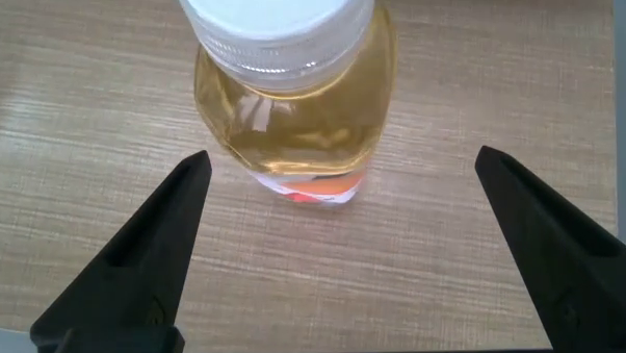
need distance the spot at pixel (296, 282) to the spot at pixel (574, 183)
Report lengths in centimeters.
Close to 19.8 cm.
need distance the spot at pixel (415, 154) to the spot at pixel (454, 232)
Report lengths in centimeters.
Close to 5.9 cm.
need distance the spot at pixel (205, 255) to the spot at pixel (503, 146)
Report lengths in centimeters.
Close to 21.9 cm.
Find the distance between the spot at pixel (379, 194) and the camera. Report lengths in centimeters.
The spot at pixel (379, 194) sits about 23.3 cm away.
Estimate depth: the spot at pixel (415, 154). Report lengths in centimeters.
That's 23.8 cm.
